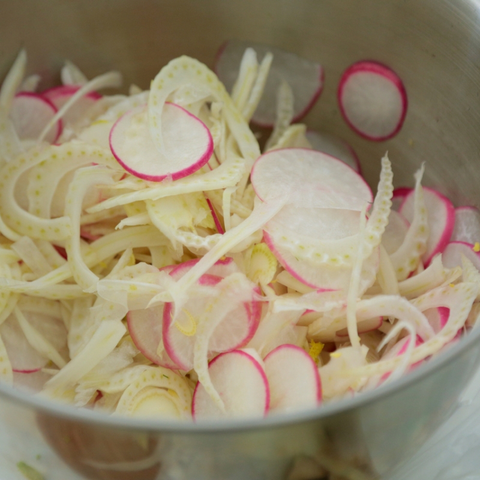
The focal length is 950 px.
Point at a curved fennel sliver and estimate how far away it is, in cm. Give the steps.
Pixel: (181, 186)
Opposite edges: (86, 210), (243, 170)
Span in the image = √((243 - 86)² + (210 - 170)²) = 162 px
Actual span ≈ 4.8 cm
Distance = focal length × actual span / span in the image = 950 × 4.8 / 162 = 28.1 cm
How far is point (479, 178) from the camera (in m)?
0.288
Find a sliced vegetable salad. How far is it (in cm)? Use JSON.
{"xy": [195, 244], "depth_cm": 27.4}
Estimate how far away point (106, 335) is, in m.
0.267
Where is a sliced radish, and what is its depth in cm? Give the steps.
Pixel: (308, 180)
Opposite edges: (252, 168), (371, 193)
Span in the image = √((371 - 252)² + (193 - 168)²) = 122 px
Actual span ≈ 3.7 cm
Distance = focal length × actual span / span in the image = 950 × 3.7 / 122 = 28.8 cm
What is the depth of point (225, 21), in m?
0.324
